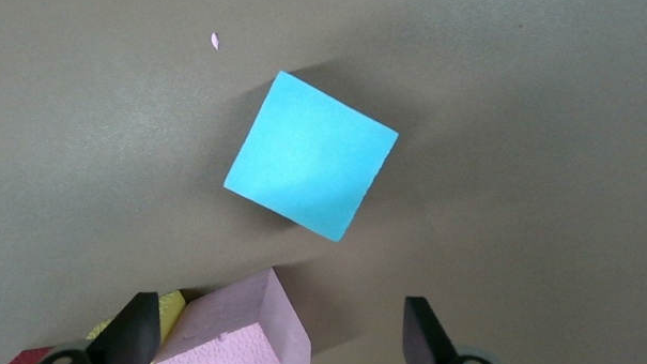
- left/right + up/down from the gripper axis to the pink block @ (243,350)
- left: 22 mm, down: 34 mm
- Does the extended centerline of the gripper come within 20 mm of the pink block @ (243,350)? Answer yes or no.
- no
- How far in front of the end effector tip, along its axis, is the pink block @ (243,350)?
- 36 mm
